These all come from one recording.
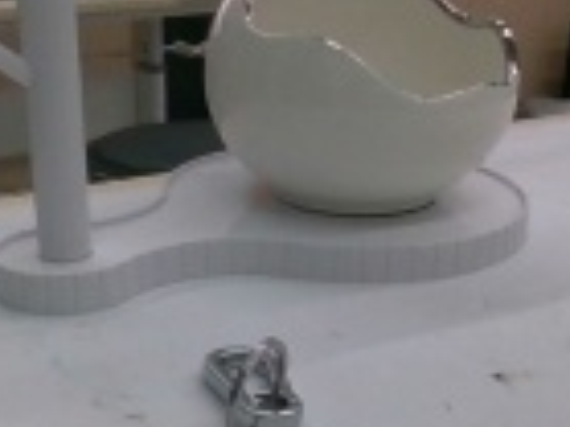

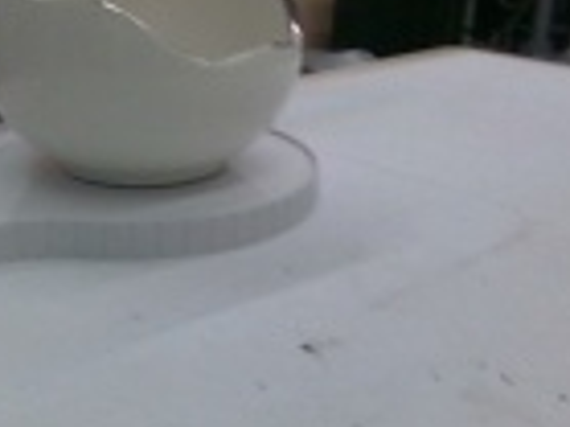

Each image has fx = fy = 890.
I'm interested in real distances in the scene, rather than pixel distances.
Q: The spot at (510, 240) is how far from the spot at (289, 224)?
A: 3.6 inches
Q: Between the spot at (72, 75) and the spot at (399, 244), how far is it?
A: 5.6 inches
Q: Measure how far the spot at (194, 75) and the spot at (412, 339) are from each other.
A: 4.9 inches
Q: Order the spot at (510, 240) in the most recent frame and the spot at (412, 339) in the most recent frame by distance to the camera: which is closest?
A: the spot at (412, 339) in the most recent frame
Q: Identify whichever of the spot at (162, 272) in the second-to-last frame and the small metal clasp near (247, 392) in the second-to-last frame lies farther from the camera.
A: the spot at (162, 272) in the second-to-last frame
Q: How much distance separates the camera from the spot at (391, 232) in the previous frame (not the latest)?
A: 14.6 inches
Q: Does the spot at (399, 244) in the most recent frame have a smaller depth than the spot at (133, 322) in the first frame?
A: no
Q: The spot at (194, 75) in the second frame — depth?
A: 13.0 inches
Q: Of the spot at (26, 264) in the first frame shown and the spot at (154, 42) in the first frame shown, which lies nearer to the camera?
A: the spot at (26, 264) in the first frame shown
